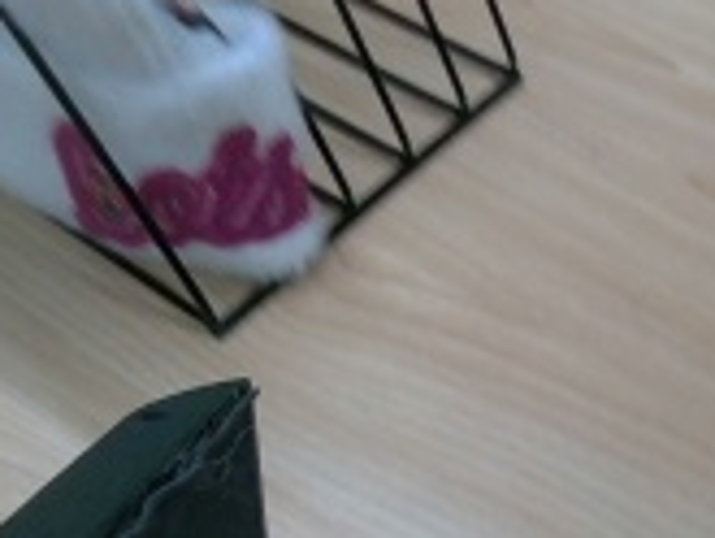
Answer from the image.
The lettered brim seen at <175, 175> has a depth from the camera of 0.288 metres.
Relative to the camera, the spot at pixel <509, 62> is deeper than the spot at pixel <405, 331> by 0.082 metres.
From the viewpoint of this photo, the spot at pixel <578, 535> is 0.247 metres away.
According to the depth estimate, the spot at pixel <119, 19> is 0.258 metres from the camera.
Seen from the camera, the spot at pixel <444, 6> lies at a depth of 0.411 metres.
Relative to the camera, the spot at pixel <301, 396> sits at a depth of 0.289 metres.
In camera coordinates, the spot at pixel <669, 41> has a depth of 0.385 metres.
